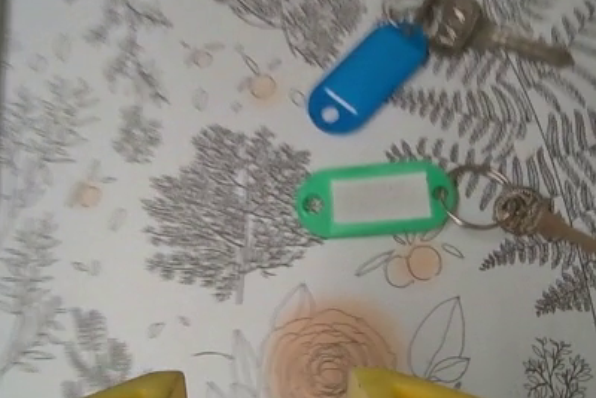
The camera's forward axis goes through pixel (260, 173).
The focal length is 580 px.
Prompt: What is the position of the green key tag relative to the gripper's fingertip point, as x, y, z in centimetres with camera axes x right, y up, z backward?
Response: 3.9, 2.8, -8.8

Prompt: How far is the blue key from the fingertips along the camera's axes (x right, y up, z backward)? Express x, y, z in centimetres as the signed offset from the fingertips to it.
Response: 4.3, 7.6, -10.2

